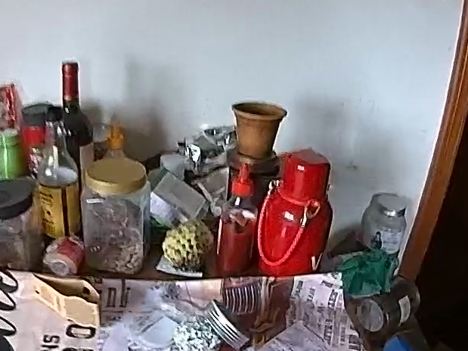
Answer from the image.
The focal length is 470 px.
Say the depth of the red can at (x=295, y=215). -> approximately 63.1 centimetres
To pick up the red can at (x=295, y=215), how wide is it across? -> approximately 10.1 centimetres
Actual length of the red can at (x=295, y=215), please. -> approximately 18.3 centimetres
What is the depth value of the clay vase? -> approximately 67.9 centimetres
